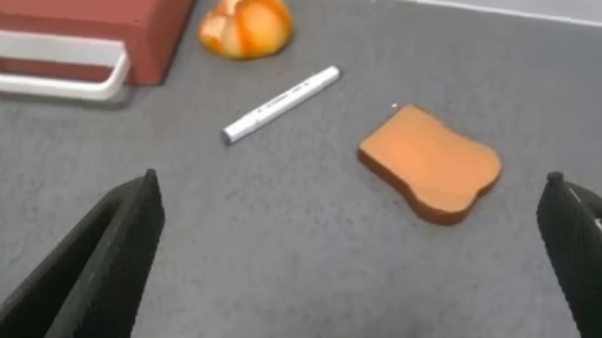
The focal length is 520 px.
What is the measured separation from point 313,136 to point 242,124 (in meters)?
0.07

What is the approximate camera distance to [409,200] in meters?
0.47

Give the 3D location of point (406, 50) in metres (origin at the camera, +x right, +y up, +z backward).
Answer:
(0.120, 0.132, -0.601)

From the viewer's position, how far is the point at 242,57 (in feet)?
1.90

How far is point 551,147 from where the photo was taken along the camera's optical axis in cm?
51.7

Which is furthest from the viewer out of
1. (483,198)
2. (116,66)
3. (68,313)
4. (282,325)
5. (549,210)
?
(116,66)

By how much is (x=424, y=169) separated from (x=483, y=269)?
4.02 inches

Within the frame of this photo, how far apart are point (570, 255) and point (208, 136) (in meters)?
0.45

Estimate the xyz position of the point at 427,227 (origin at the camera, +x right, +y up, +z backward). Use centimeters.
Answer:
(11.2, -5.2, -45.9)

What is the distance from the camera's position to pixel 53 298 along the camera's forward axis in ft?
0.26

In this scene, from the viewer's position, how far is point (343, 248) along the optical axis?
445 mm

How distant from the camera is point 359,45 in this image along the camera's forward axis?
60.6 centimetres

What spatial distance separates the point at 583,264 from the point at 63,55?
539mm

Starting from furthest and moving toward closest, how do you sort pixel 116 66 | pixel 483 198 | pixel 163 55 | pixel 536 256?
pixel 163 55 → pixel 116 66 → pixel 483 198 → pixel 536 256

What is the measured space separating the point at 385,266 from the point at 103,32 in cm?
34.1

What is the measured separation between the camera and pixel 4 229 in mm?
456

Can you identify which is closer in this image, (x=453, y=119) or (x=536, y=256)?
(x=536, y=256)

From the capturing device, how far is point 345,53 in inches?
23.55

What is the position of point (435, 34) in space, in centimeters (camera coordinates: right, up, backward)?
(15.7, 15.5, -62.0)

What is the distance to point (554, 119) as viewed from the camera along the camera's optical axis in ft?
1.77

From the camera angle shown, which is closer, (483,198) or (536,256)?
(536,256)

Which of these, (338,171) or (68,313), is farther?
(338,171)

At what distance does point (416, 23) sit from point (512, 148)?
0.671ft
